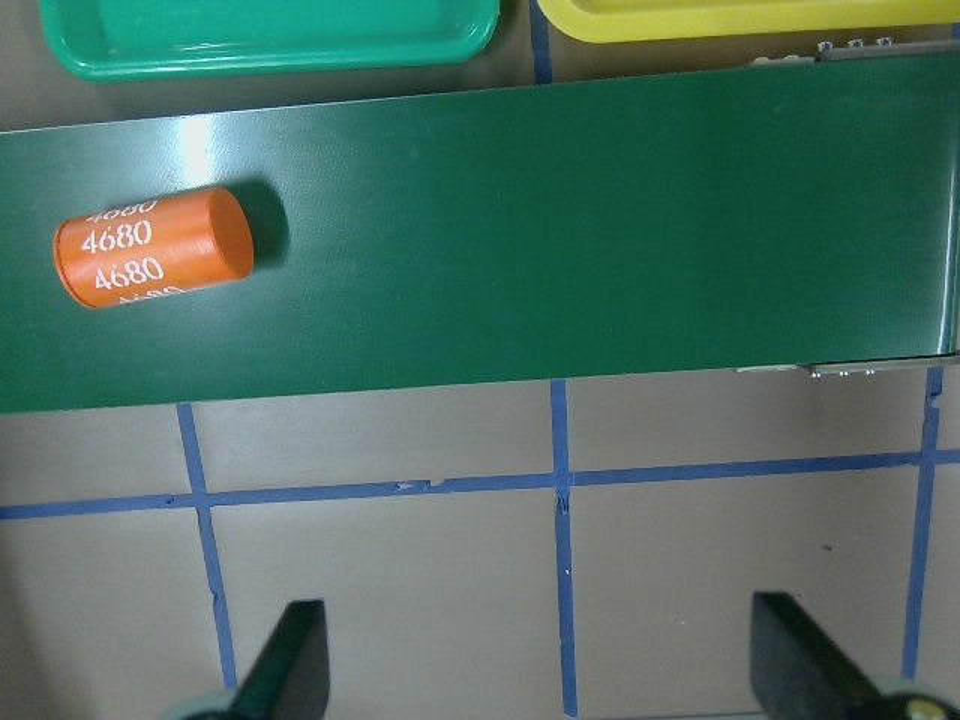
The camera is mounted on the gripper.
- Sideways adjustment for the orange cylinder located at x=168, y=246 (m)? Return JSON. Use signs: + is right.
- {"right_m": -0.165}
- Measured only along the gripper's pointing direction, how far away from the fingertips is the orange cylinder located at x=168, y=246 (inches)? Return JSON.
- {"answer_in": 7.3}
